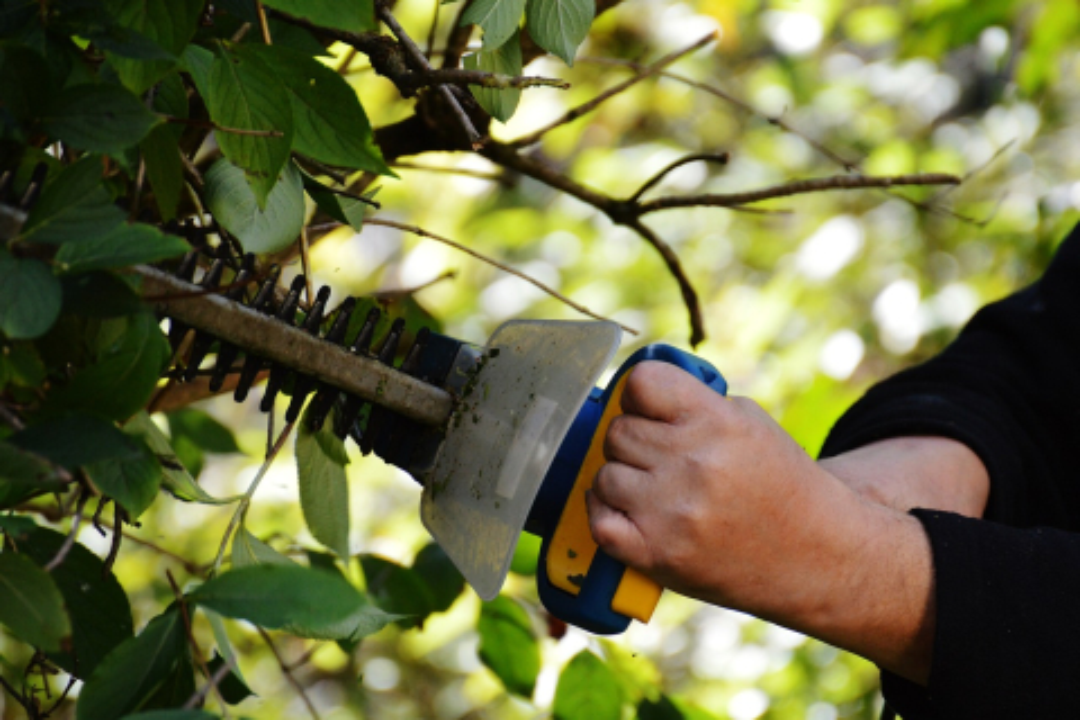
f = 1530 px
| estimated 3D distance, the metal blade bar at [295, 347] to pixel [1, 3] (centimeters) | 19.4 |
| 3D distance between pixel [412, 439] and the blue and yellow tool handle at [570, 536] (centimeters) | 8.8 |
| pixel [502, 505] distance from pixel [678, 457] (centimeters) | 8.2 |
